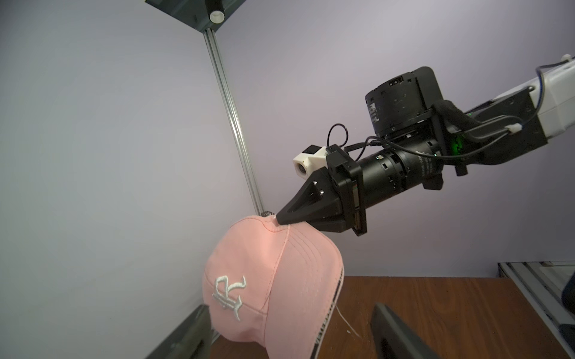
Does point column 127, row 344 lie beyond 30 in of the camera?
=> No
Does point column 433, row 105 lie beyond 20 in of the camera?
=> No
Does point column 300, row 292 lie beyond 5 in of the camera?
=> Yes
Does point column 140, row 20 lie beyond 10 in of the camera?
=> Yes
